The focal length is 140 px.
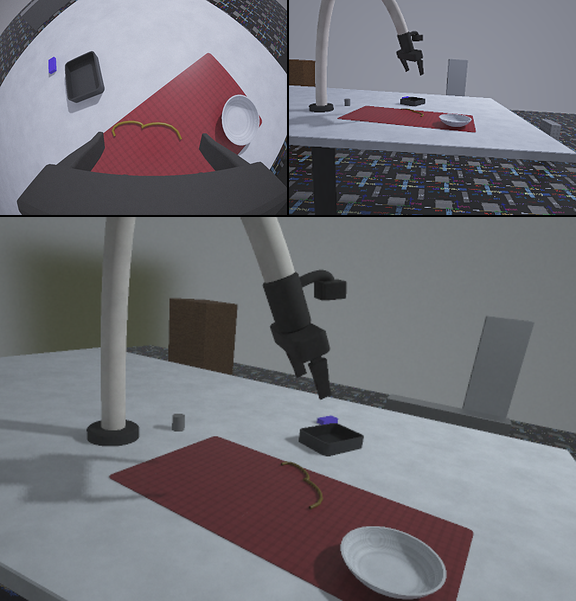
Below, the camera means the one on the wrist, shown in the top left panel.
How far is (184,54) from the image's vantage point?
32.0 cm

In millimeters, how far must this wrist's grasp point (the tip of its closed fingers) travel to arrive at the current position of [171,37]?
317

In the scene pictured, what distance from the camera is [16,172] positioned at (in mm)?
291

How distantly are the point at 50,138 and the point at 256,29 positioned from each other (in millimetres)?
2455

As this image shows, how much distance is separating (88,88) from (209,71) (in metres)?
0.30

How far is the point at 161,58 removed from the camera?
1.055 ft

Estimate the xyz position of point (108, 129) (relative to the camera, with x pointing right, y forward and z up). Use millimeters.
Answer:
(-78, 297, -49)

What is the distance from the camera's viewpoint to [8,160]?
0.30 meters

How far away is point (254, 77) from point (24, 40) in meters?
2.97

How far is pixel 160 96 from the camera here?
11.90 inches

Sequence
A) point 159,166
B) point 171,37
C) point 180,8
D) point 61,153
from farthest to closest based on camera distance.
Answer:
point 180,8
point 171,37
point 61,153
point 159,166

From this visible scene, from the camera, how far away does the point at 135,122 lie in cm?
29.0

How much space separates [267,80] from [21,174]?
2.823 feet

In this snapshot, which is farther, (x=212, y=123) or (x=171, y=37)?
(x=171, y=37)

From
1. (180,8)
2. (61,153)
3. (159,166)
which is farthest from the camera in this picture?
(180,8)

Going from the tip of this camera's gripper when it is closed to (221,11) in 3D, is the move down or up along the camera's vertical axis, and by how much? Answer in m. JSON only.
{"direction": "up", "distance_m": 0.376}

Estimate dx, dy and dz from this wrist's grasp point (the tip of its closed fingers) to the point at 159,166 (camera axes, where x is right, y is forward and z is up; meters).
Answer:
(0.025, 0.156, -0.097)

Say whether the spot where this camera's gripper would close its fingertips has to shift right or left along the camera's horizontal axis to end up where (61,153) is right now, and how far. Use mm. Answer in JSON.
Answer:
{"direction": "left", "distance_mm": 222}

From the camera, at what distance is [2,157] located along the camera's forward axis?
0.30m

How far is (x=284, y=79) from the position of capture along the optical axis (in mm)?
284

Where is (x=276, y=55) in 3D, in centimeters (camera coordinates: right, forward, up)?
(189.7, 116.4, 74.5)

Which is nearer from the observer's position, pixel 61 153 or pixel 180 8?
pixel 61 153

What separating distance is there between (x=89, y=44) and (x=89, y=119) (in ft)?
0.72

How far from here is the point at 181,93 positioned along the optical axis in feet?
0.98

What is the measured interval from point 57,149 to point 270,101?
2.026 ft

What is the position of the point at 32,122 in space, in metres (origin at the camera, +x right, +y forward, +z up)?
(-0.341, 0.318, -0.045)
